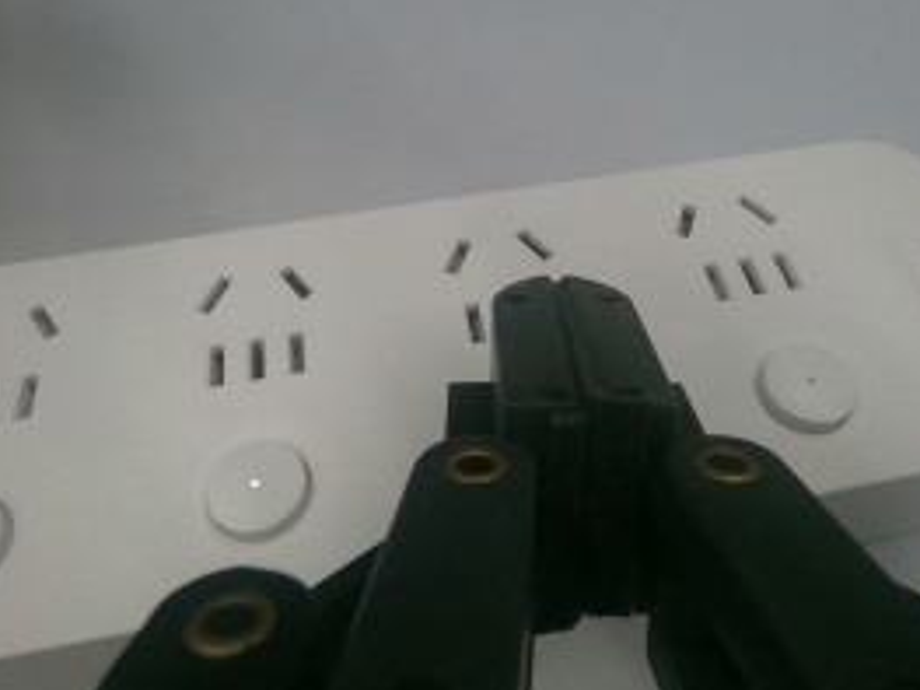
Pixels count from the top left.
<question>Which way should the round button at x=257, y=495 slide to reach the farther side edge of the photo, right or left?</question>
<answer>right</answer>
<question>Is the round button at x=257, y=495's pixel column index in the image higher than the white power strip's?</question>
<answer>yes</answer>
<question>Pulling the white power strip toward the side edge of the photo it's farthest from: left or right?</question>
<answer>right</answer>
